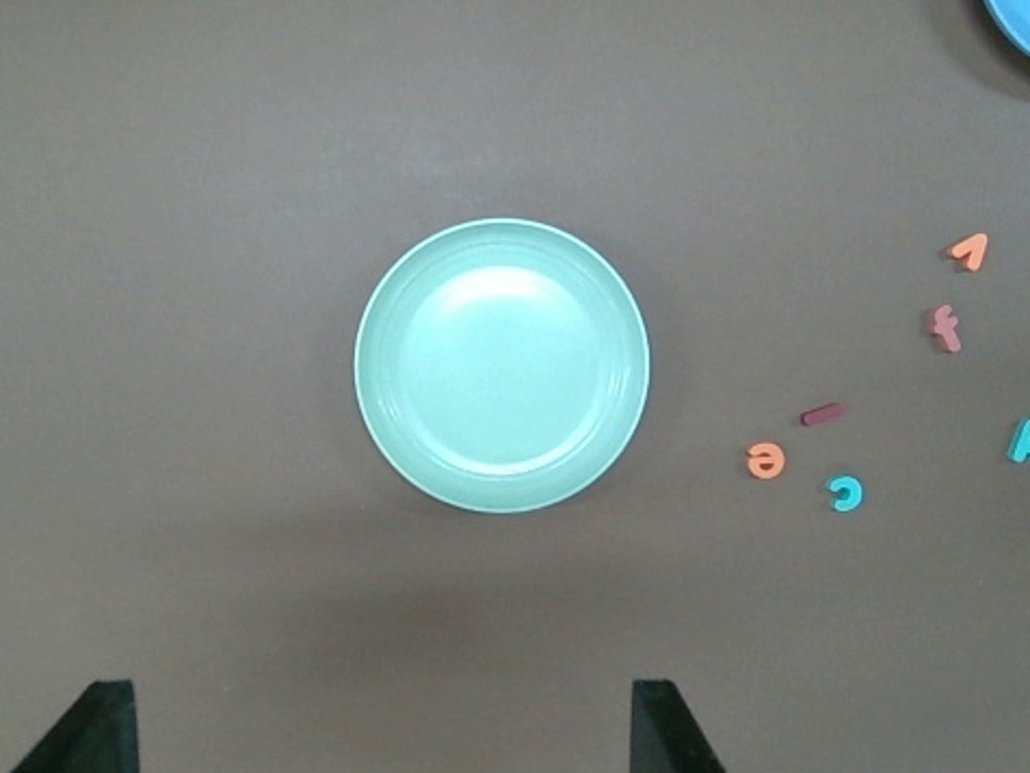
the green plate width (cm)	19.5
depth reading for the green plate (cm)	57.8
